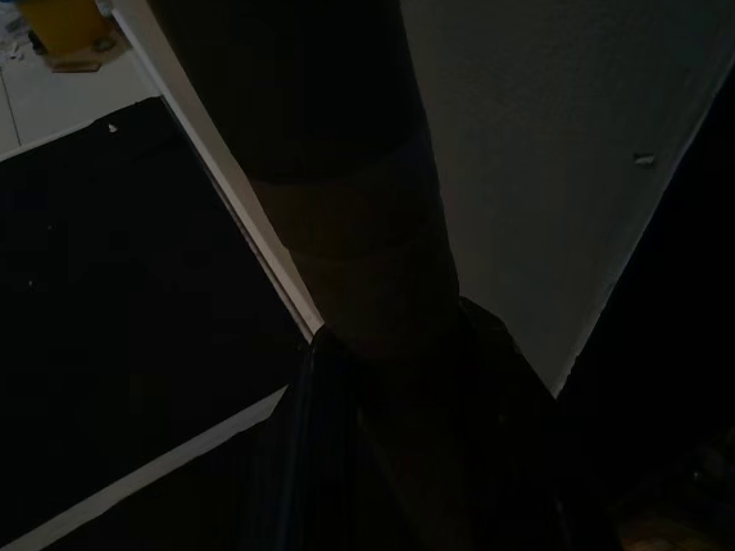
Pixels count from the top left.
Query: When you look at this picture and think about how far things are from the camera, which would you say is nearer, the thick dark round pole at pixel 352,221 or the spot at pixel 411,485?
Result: the thick dark round pole at pixel 352,221
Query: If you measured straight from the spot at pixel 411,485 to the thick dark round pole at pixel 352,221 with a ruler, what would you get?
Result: approx. 2.2 inches
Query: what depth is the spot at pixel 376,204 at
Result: approx. 2.4 inches
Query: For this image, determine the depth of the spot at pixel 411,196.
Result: approx. 2.4 inches
